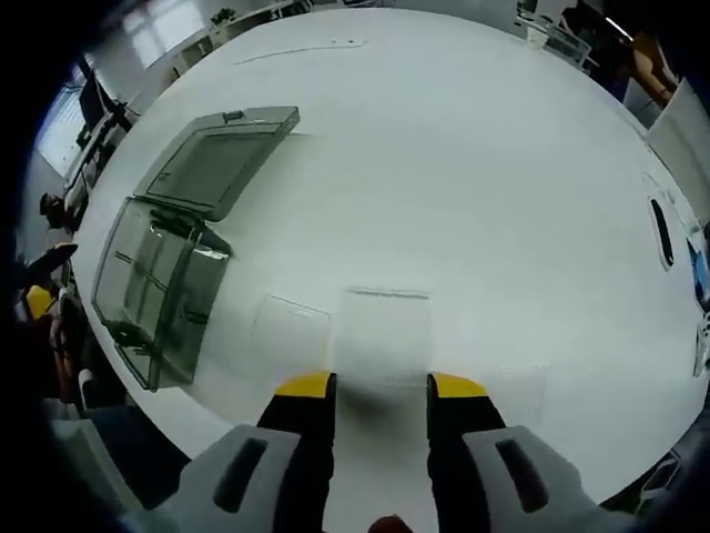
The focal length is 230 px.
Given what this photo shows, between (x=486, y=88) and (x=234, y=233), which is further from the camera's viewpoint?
(x=486, y=88)

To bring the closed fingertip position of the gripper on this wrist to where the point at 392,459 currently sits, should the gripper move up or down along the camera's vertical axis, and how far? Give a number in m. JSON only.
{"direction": "down", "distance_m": 0.058}

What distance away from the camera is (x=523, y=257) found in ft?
0.458

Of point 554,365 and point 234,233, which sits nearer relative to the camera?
point 554,365

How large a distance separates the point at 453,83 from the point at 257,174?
0.821 ft

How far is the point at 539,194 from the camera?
0.510 feet

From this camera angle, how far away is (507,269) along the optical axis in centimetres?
13.8

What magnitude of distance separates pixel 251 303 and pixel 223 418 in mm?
88

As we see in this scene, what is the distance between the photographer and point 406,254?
143 mm

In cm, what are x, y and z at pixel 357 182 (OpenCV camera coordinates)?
(-1.1, -6.3, 16.1)

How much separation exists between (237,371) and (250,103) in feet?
0.996

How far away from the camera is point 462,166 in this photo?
0.538 feet

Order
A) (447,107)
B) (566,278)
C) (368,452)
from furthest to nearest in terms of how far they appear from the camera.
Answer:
(447,107) > (566,278) > (368,452)

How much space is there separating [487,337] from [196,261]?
18.1cm

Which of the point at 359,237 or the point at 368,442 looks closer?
the point at 368,442

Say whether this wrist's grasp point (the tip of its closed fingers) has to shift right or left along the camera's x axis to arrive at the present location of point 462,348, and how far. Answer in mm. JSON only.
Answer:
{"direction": "right", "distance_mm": 41}

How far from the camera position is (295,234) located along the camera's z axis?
5.93 inches

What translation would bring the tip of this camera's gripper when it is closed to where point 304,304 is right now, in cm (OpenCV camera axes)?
(-5.3, -3.4, 0.9)

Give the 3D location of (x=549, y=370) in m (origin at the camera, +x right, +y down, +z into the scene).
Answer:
(0.120, 0.069, 0.115)

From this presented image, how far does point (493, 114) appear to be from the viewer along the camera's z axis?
188 millimetres

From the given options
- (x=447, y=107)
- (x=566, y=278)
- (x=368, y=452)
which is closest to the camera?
(x=368, y=452)

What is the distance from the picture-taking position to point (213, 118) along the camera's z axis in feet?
0.550

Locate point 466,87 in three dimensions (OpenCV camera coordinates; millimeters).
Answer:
(115, -227, 207)

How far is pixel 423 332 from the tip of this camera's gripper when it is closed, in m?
0.026

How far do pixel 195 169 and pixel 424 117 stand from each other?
0.226m

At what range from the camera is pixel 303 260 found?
0.476ft

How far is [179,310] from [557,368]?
24.7 centimetres
